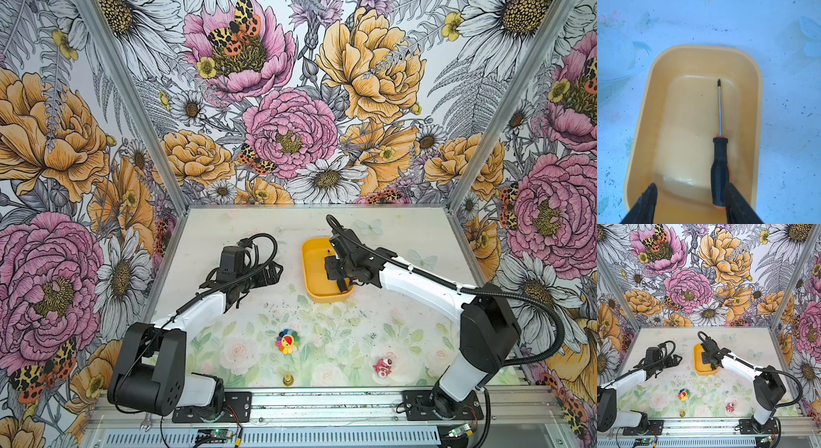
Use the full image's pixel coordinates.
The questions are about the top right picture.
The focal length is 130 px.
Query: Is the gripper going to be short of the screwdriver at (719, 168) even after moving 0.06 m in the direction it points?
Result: yes
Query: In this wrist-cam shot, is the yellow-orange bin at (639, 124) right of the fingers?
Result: no
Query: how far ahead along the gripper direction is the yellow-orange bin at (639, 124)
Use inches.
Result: 3.9 in
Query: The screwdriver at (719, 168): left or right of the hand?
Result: right
